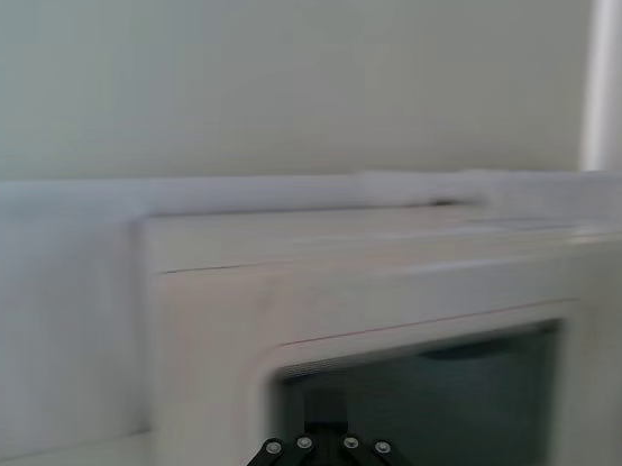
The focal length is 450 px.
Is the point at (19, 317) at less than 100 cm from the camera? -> Yes
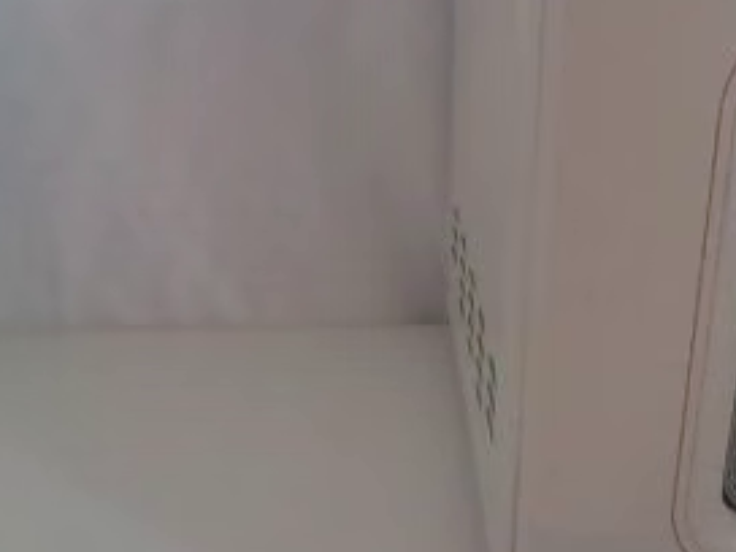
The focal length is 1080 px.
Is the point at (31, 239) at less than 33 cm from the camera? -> No
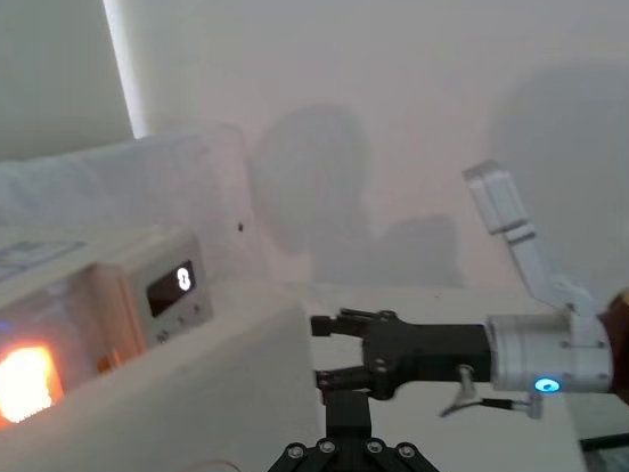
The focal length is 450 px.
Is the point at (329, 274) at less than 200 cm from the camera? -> Yes
